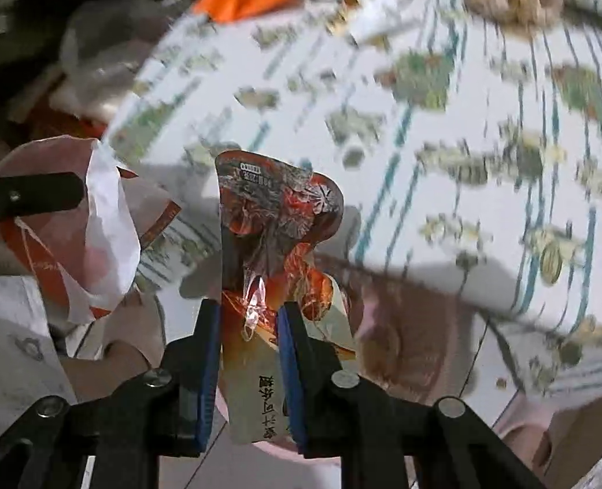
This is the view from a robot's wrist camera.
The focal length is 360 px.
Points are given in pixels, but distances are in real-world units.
From the point at [287, 213] to the point at [339, 97] it is 163 millimetres.
Taking the point at [339, 97] as the reference, the point at [176, 71] is farther away by 63 millimetres.
Seen from the camera, the point at [210, 399] lies at a depth of 79 millimetres.
Of the point at [130, 483] and the point at [507, 25], the lower depth value goes to the point at [130, 483].
